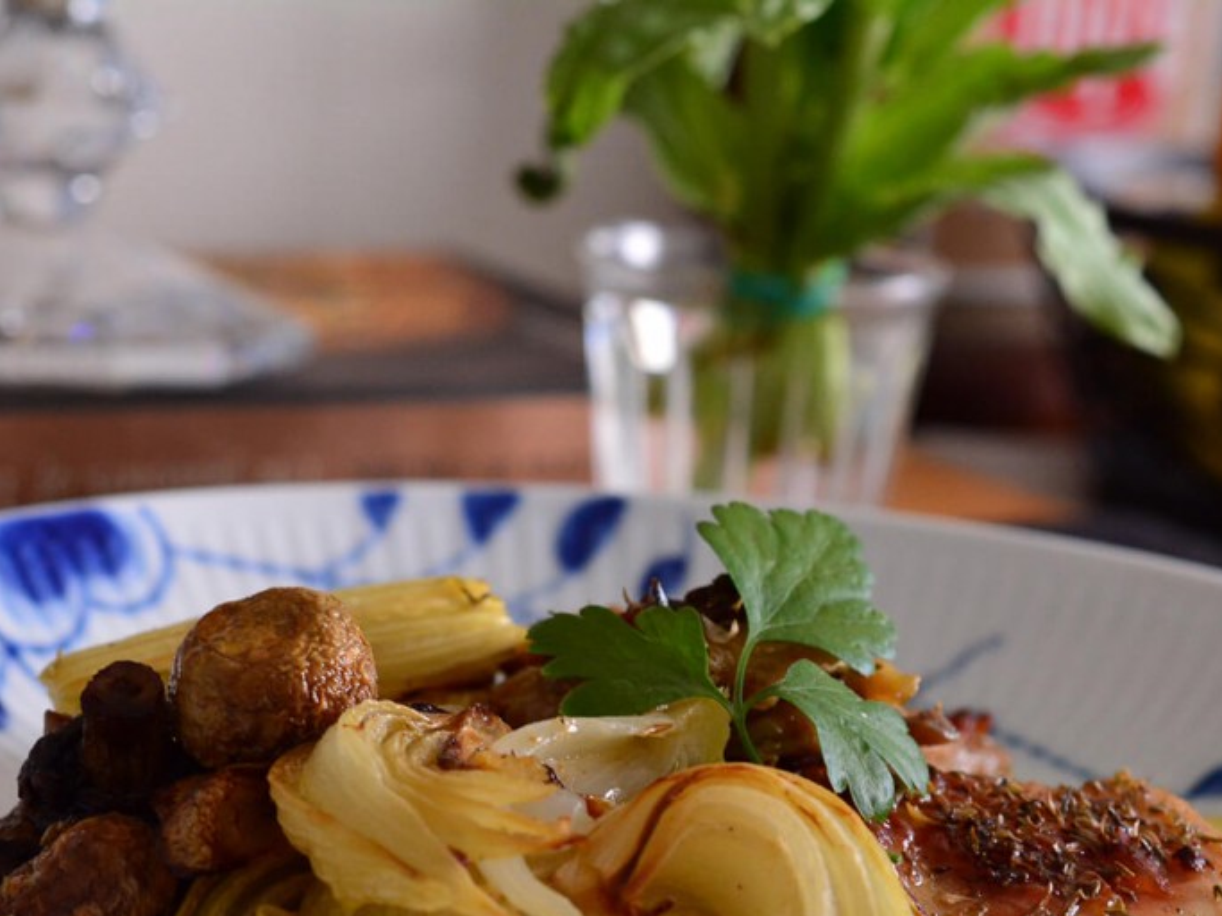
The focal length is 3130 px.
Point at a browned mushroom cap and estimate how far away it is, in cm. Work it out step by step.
Position in the image: (269, 675)
Opposite edges: (176, 721), (360, 627)
Apparent size = √((360 − 176)² + (721 − 627)²) = 207 px
Actual size ≈ 2.8 cm
Depth = focal length × actual size / apparent size = 3130 × 2.8 / 207 = 42.3 cm
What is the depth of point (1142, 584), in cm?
57.3
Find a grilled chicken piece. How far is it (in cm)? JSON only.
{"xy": [1090, 909], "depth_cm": 43.6}
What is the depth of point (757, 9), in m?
0.662
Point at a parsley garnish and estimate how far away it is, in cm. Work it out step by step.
Position in the image: (775, 609)
Opposite edges: (537, 623), (900, 714)
Apparent size = √((900 − 537)² + (714 − 623)²) = 374 px
Actual size ≈ 5.4 cm
Depth = focal length × actual size / apparent size = 3130 × 5.4 / 374 = 45.2 cm
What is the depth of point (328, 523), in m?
0.586
